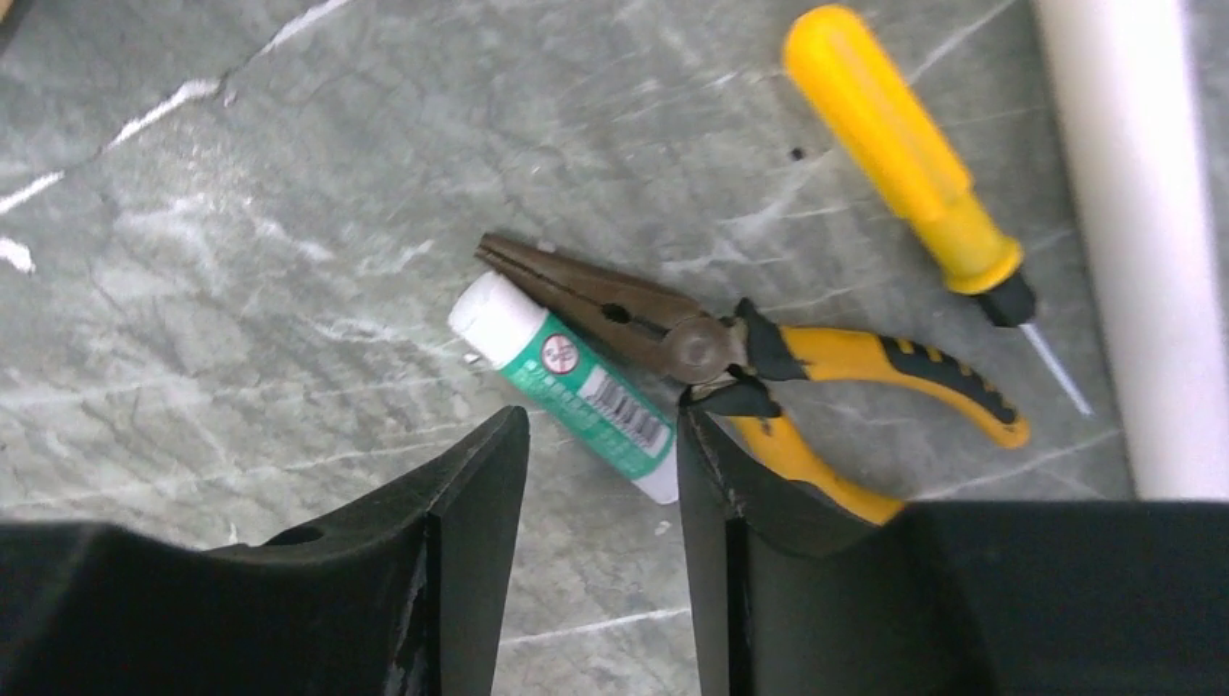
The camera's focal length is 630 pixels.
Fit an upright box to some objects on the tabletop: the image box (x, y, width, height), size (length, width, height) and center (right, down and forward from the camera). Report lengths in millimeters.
yellow screwdriver: [783, 4, 310, 412], [126, 19, 18], [85, -32, 160] mm

